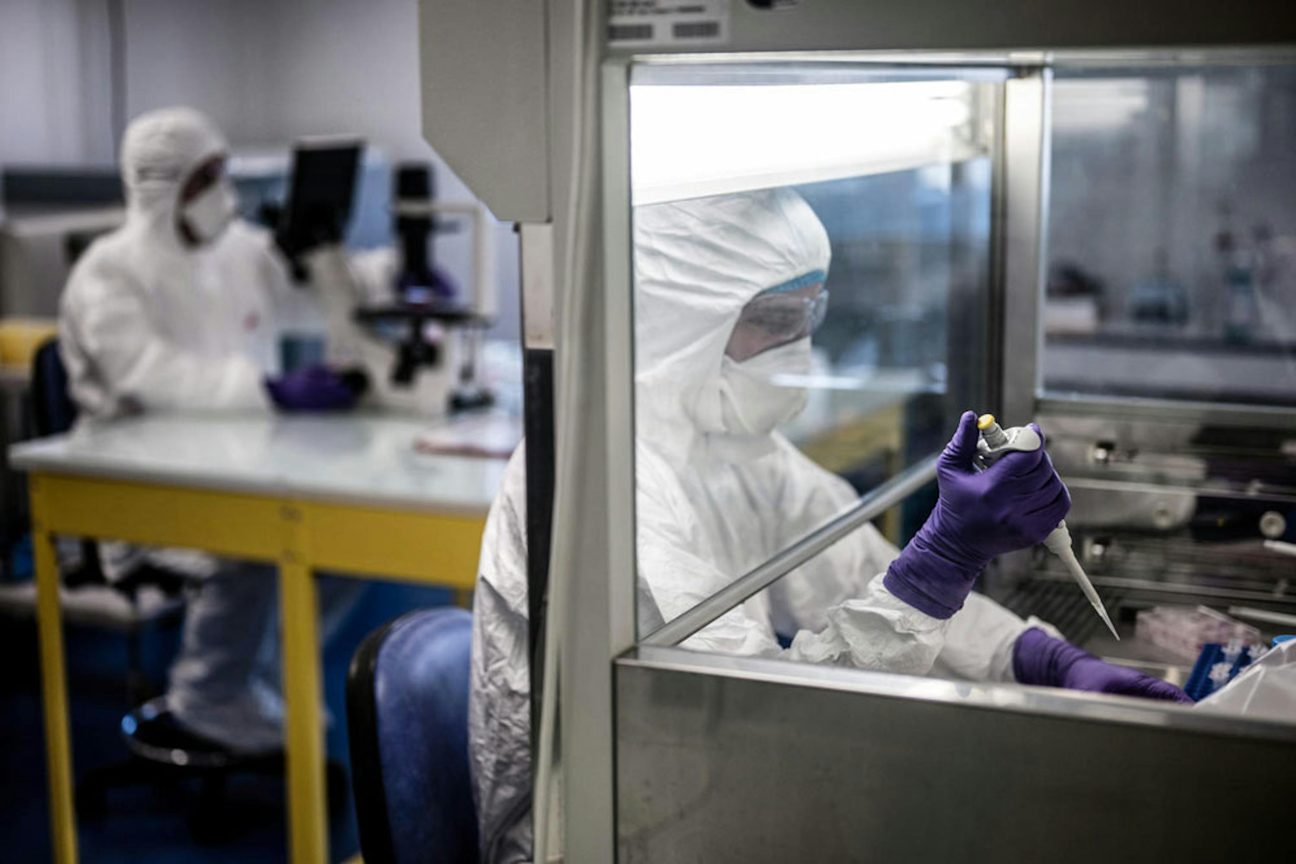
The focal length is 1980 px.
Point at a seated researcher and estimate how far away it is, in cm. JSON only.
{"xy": [188, 356], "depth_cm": 420.0}
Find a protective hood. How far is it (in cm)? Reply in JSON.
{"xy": [706, 301], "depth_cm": 215.4}
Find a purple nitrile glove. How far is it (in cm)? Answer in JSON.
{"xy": [975, 522], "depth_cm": 185.3}
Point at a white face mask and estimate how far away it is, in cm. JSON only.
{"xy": [762, 389], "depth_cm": 228.7}
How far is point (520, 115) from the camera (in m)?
1.79
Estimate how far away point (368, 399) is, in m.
4.23
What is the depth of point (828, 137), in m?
2.14
